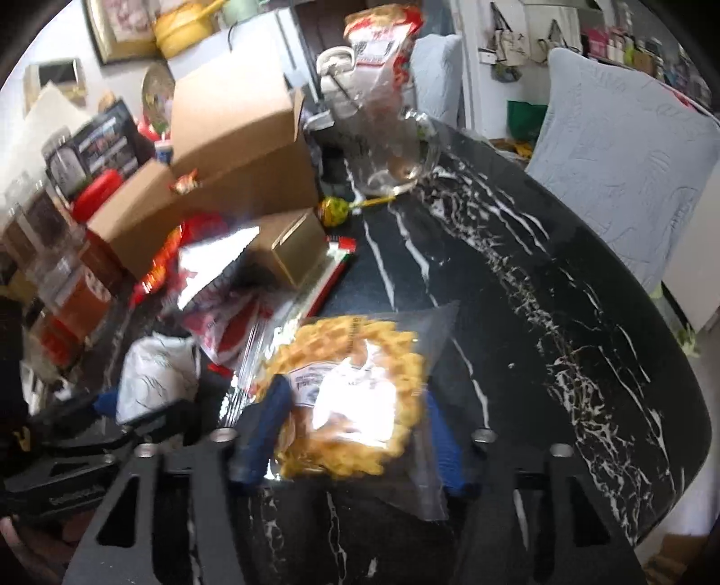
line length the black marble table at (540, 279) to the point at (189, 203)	29 centimeters
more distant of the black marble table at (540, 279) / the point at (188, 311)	the point at (188, 311)
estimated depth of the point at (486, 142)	147 centimeters
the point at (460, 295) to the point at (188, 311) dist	21 centimeters
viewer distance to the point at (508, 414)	12 centimeters
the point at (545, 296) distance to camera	16 centimeters
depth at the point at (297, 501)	12 centimeters
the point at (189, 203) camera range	20 centimeters
